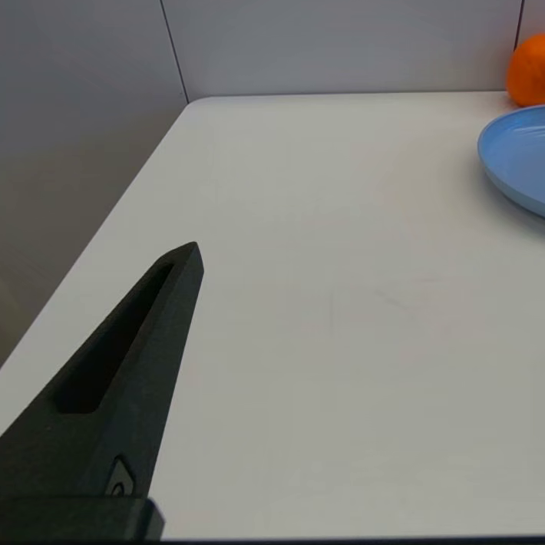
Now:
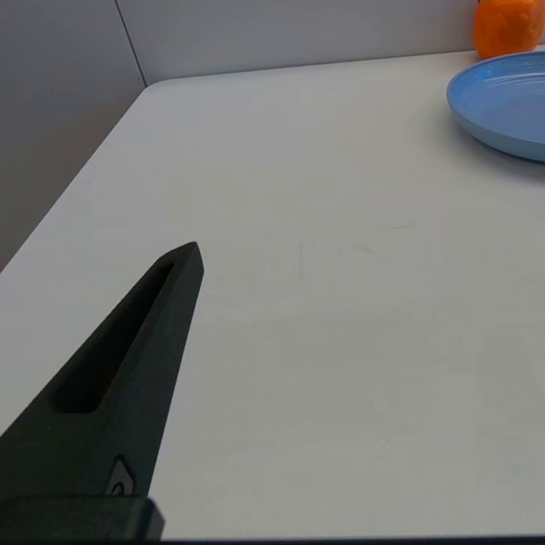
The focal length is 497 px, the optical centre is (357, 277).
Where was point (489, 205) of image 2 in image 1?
[510, 265]
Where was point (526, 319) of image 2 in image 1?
[536, 388]
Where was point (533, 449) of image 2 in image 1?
[533, 517]
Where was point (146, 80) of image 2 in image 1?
[188, 96]
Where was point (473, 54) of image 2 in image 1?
[505, 95]
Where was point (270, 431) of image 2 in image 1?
[299, 476]
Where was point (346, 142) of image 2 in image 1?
[379, 183]
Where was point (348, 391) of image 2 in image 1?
[370, 443]
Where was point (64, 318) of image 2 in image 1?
hidden
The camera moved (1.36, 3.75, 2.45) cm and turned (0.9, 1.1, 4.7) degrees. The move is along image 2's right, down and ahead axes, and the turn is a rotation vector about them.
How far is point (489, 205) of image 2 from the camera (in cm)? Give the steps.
Same point in image 1: (510, 265)
Lens distortion: small
With the camera's turn undone = (510, 265) rotated by (-0.9, -1.1, -4.7) degrees = (498, 261)
Disparity in y = 261 - 205 = 56 px
Pixels from centre = 261 - 277 = -16 px
Depth = (focal length * move down - pixels from centre * move ahead) / disparity = (497 * 3.75 - (-16) * 2.45) / 56 = (1863.75 - (-39.2)) / 56 = 1902.95 / 56 = 34.0 cm
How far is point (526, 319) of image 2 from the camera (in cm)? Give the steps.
Same point in image 1: (536, 388)
Lens distortion: small
With the camera's turn undone = (536, 388) rotated by (-0.9, -1.1, -4.7) degrees = (535, 381)
Disparity in y = 381 - 319 = 62 px
Pixels from centre = 381 - 277 = 104 px
Depth = (focal length * move down - pixels from centre * move ahead) / disparity = (497 * 3.75 - 104 * 2.45) / 62 = (1863.75 - 254.8) / 62 = 1608.95 / 62 = 26.0 cm
